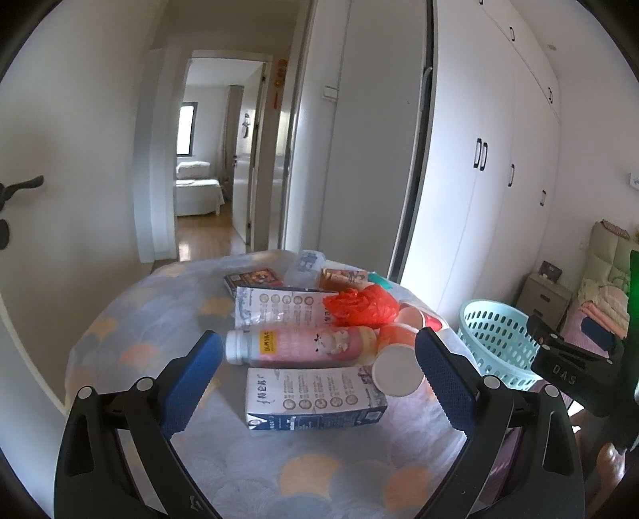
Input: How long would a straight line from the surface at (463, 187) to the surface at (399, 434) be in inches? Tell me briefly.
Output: They're about 33.8in apart.
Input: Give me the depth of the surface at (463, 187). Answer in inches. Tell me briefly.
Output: Depth: 30.3in.
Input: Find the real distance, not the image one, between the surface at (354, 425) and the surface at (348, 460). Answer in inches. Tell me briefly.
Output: Around 1.7in.
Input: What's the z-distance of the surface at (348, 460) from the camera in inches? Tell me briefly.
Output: About 7.0in.
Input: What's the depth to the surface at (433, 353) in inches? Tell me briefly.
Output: Somewhere near 3.4in.
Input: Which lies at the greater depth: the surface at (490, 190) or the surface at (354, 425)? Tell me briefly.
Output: I'd go with the surface at (490, 190).
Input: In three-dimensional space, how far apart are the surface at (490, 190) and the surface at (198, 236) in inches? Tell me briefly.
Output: It comes to 116.8in.
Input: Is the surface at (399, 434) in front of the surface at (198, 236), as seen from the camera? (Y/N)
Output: Y.
